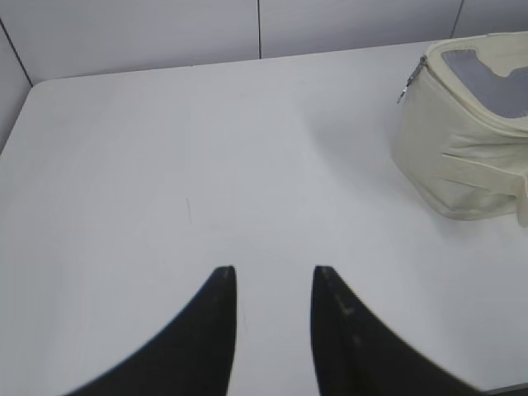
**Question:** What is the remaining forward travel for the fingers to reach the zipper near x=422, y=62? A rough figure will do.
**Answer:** roughly 13 inches

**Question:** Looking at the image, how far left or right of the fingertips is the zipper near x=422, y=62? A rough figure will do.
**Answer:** right: 6 inches

